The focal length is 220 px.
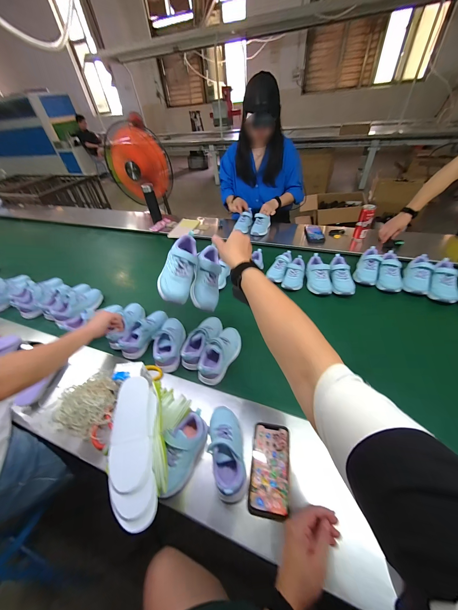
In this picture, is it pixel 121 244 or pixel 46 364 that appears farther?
pixel 121 244

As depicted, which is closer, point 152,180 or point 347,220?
point 152,180

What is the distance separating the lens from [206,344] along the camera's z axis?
631mm

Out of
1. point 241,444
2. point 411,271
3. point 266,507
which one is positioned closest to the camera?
point 266,507

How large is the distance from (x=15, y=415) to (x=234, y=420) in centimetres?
58.1

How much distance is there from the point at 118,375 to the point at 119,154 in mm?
1690

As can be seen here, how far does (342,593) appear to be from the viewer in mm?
426

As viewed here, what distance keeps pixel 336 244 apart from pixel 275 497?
1.06 meters

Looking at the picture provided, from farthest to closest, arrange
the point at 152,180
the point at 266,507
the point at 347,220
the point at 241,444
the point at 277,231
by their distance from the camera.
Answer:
the point at 347,220 > the point at 152,180 > the point at 277,231 > the point at 241,444 > the point at 266,507

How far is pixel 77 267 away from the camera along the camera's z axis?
4.158ft

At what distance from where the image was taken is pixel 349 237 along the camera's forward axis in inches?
43.72

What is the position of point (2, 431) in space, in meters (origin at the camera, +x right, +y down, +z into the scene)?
(-0.522, 0.291, 0.505)

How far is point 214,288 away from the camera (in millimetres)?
583

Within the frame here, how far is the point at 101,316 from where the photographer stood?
0.67 meters

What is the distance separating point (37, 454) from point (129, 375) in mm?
306

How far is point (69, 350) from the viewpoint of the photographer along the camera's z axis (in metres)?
0.55

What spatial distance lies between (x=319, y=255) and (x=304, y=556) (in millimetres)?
872

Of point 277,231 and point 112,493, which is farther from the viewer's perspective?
point 277,231

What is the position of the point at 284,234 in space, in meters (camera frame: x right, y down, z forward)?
(0.358, -0.457, 1.418)

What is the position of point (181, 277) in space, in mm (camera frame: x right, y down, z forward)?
(-114, -67, 529)

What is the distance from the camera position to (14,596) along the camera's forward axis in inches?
29.43

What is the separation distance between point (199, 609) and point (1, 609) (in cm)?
84.6

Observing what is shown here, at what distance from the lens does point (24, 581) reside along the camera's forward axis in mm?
773
